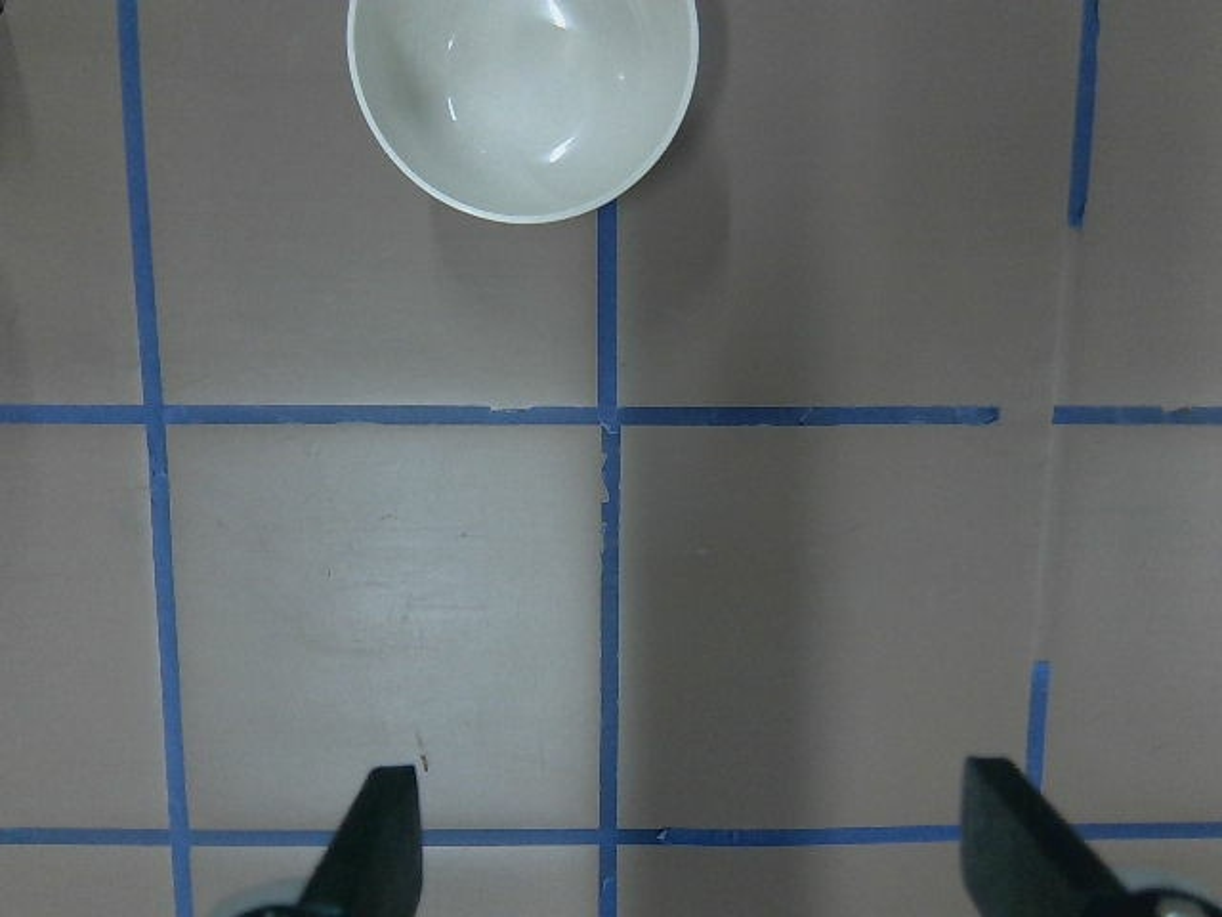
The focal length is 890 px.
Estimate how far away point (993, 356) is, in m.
0.468
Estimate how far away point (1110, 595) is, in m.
0.487
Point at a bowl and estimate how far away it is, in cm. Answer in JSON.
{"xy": [524, 109], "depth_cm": 44.6}
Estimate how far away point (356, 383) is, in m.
0.466
